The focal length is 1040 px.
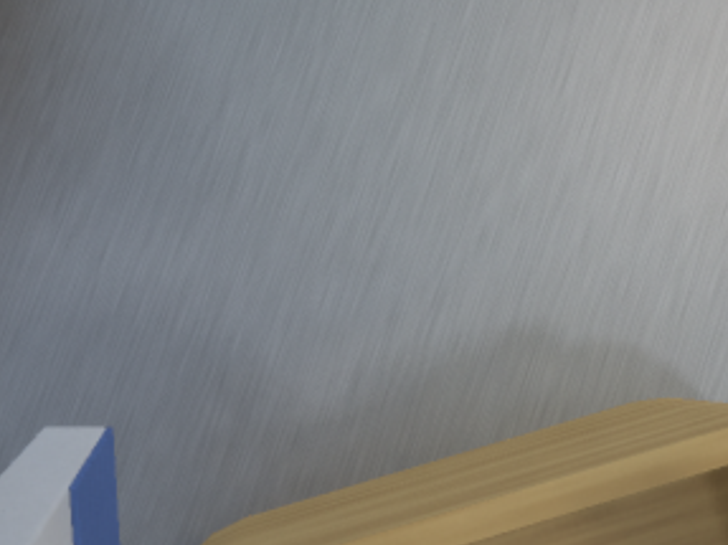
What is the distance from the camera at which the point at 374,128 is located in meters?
0.223

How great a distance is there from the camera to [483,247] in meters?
0.222

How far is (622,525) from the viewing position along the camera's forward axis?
8.45 inches

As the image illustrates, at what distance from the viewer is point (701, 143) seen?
0.741ft

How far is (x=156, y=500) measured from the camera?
0.214 metres

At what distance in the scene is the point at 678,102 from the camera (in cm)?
22.6
